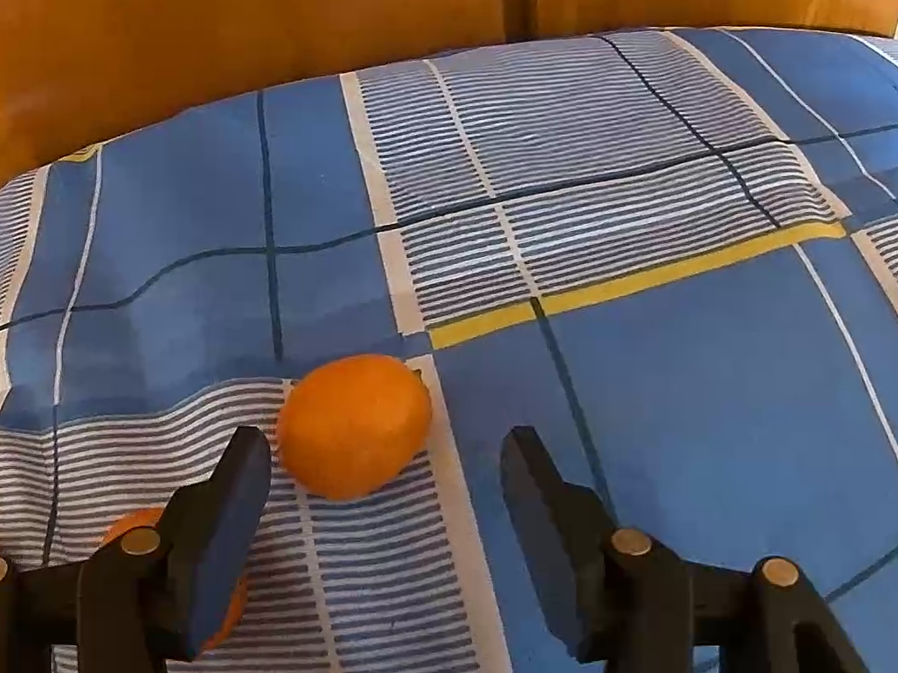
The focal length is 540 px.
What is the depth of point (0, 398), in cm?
16.9
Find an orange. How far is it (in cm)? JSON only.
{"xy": [354, 423], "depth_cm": 11.8}
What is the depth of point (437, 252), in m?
0.172
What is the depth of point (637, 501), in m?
0.115
